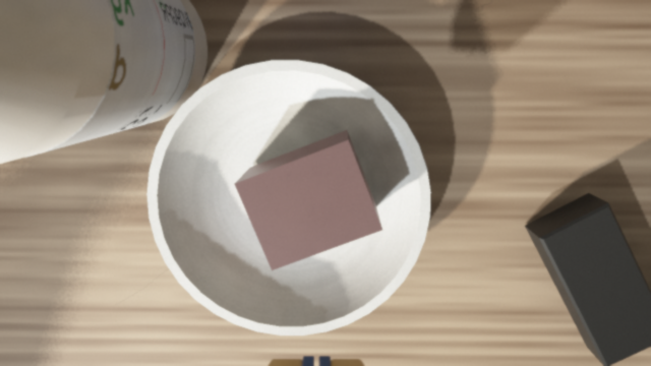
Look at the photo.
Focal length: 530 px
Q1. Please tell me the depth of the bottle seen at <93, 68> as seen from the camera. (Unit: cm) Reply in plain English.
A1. Relative to the camera, the bottle seen at <93, 68> sits at a depth of 9.5 centimetres.

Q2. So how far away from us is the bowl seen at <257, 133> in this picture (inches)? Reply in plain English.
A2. In this image, the depth of the bowl seen at <257, 133> is roughly 6.8 inches.

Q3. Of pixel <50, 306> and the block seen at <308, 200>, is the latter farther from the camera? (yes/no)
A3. no

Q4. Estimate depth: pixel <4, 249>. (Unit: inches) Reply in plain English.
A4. From the lens, pixel <4, 249> is about 7.4 inches away.

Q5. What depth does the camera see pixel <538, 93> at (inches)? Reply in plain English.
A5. The depth of pixel <538, 93> is 6.8 inches.

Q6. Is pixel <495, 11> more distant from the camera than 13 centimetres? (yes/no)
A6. yes

